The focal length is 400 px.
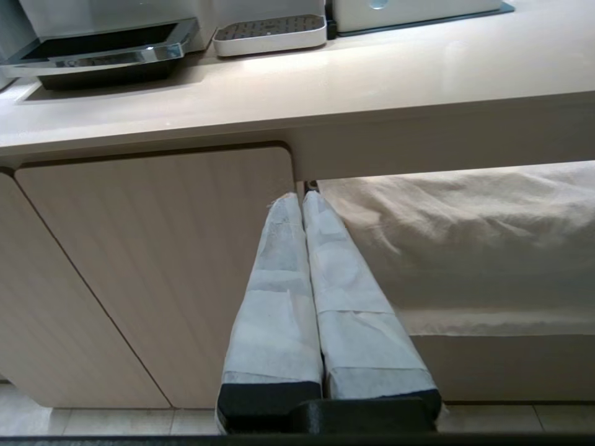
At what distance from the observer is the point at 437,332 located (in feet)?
2.70

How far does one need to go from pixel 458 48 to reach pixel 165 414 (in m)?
1.13

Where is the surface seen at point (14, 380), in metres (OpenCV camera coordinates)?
(-0.773, 0.430, 1.026)

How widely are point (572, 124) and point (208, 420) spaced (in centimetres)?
106.1

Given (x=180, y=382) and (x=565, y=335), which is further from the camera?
(x=180, y=382)

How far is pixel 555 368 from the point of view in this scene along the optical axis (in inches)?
36.98

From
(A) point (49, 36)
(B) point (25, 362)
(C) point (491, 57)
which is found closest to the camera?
(C) point (491, 57)

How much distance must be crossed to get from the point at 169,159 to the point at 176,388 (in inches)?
28.41

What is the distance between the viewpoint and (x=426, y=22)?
69.2 centimetres

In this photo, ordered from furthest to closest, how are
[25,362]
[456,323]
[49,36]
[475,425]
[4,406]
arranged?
1. [4,406]
2. [475,425]
3. [25,362]
4. [456,323]
5. [49,36]

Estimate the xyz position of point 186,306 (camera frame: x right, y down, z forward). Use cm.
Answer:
(-21.5, 16.2, 75.8)

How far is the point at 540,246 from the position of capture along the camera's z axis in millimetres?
789

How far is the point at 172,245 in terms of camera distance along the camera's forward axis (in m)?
0.64

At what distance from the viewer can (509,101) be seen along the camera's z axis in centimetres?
48.4

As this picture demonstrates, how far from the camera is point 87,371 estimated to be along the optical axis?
3.181ft

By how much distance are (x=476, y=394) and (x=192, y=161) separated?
3.070 feet

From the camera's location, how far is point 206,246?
642mm

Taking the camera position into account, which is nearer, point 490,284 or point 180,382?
point 490,284

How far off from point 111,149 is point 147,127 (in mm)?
65

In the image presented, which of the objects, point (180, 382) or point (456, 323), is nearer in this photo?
point (456, 323)

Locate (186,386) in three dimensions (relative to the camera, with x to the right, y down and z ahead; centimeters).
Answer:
(-28.7, 42.1, 100.5)

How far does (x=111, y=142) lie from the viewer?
51.0 centimetres

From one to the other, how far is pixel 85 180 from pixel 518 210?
76.0 cm
